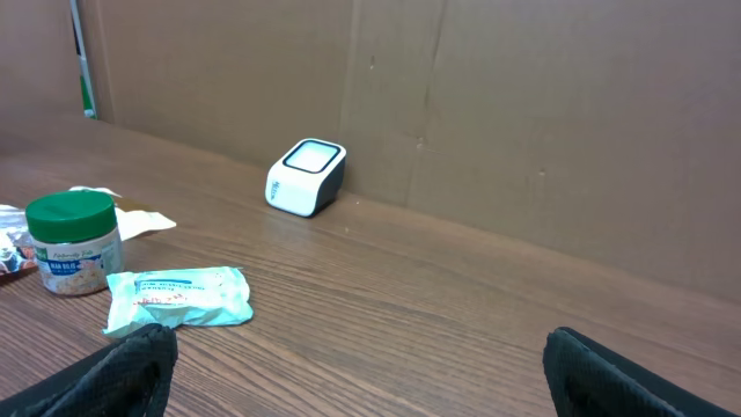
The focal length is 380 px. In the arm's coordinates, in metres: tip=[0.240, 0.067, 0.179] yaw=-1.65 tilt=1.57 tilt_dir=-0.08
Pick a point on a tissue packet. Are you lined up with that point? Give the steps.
Tissue packet: at (197, 297)
Going straight down, the gripper lands: below the image
Gap right in the image ≈ -0.135 m
Gap up in the image ≈ 0.207 m
Image right, in the arm's axes = (cos(yaw), sin(yaw)) = (cos(-1.65), sin(-1.65)) = (-0.079, -0.997)
Image up, in the arm's axes = (-sin(yaw), cos(yaw)) = (0.997, -0.079)
Move = gap right × image right + gap up × image up = -0.135 × (-0.079, -0.997) + 0.207 × (0.997, -0.079) = (0.217, 0.118) m
Goal = tip + move = (0.240, 0.067) + (0.217, 0.118) = (0.457, 0.185) m
Length of the move = √(0.217² + 0.118²) = 0.247 m
Lined up (within 0.02 m)? 0.247 ≥ 0.02, so no
